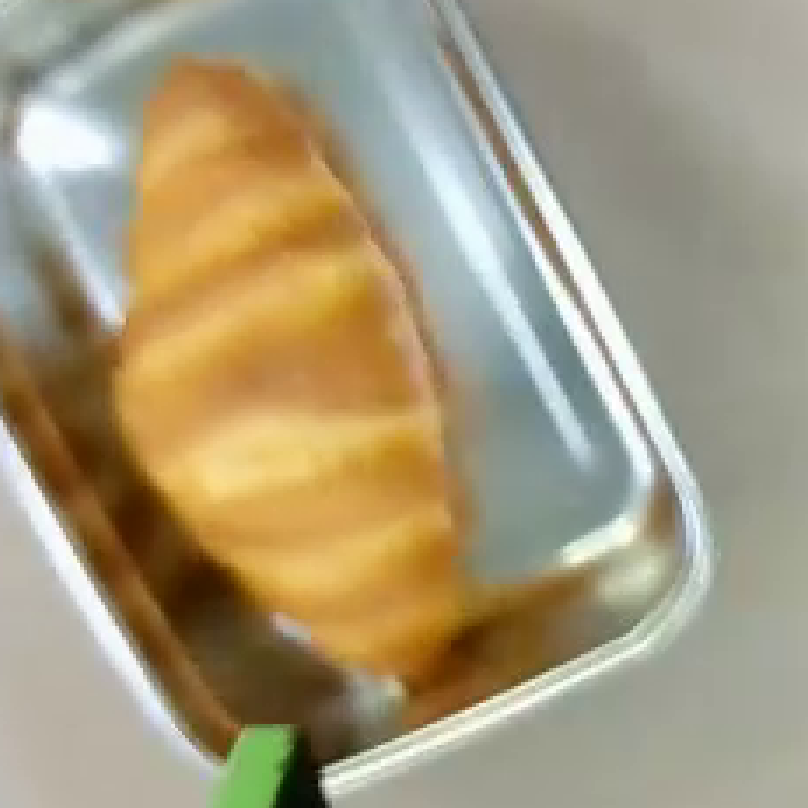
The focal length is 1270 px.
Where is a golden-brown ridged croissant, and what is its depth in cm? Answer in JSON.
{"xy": [278, 372], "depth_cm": 25.1}
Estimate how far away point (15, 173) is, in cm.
28.0
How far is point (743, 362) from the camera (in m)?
0.294
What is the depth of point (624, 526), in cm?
30.0
